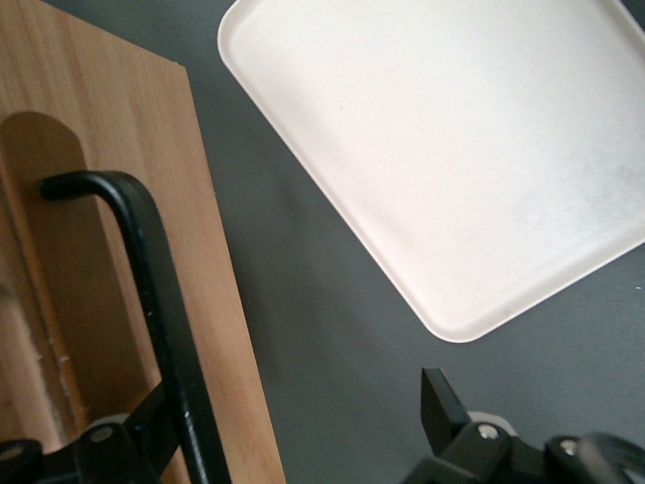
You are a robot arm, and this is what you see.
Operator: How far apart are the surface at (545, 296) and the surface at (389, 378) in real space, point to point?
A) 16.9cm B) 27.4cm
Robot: A)
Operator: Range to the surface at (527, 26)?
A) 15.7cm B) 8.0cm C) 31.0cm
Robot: C)
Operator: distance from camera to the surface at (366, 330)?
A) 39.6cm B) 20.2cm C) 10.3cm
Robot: A)
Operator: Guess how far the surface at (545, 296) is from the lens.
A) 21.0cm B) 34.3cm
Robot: B)
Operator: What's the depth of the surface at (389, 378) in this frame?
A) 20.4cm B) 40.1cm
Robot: B)
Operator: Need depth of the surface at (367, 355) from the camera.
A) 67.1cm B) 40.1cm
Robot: B)
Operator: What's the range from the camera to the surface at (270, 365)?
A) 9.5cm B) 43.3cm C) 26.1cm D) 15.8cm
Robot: B)
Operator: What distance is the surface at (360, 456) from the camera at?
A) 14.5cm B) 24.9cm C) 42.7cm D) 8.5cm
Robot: C)
